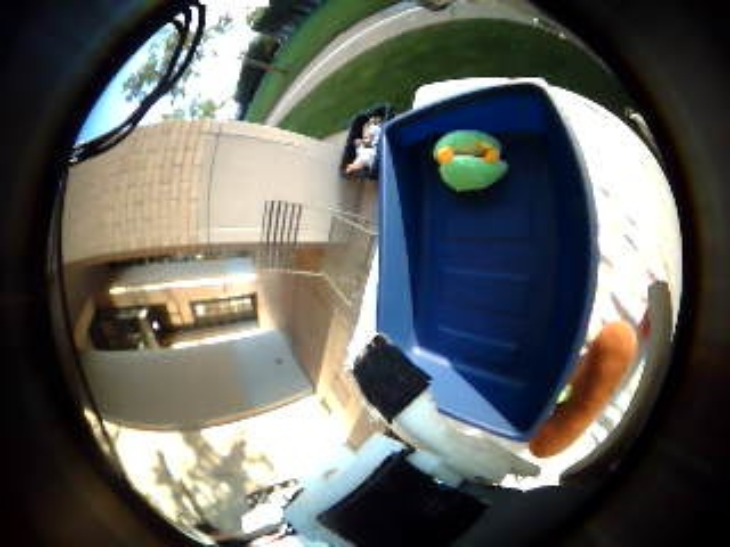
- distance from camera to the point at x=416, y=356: 29 centimetres
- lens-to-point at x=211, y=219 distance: 86 centimetres
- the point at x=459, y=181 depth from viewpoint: 19 centimetres
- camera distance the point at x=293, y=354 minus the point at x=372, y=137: 243 centimetres
